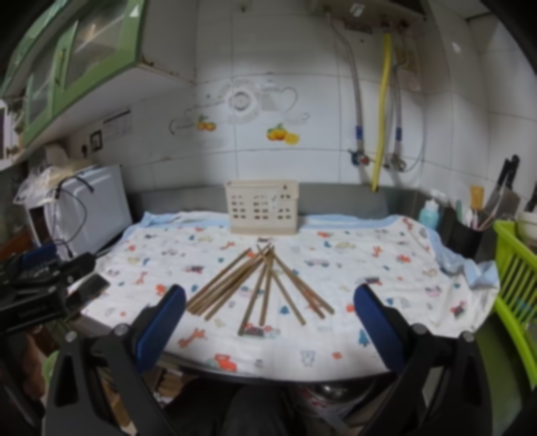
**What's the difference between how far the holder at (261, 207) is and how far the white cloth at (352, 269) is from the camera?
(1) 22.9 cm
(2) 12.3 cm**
2

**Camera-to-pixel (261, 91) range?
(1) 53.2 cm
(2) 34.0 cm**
1

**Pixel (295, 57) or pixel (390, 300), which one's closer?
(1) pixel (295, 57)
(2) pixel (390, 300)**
2

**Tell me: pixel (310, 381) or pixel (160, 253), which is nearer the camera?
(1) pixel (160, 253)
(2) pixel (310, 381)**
2

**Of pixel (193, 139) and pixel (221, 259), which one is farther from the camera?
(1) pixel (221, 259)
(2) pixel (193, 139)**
2

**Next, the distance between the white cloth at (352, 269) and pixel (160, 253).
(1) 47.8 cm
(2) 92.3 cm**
1

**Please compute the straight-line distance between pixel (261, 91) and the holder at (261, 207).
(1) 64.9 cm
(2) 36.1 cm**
2

